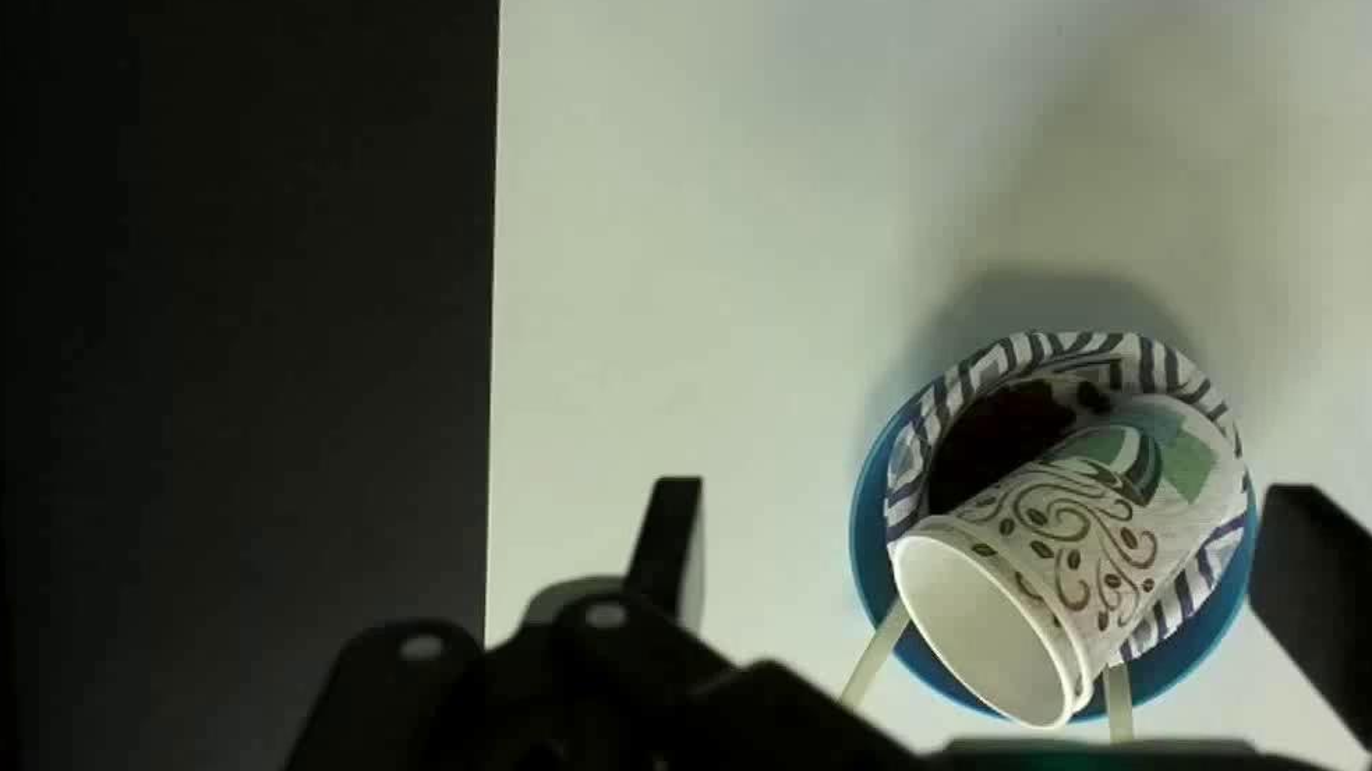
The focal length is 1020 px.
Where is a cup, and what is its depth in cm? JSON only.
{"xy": [1032, 573], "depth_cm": 35.2}
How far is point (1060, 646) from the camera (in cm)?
34.5
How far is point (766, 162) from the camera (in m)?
0.50
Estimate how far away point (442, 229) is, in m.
0.74
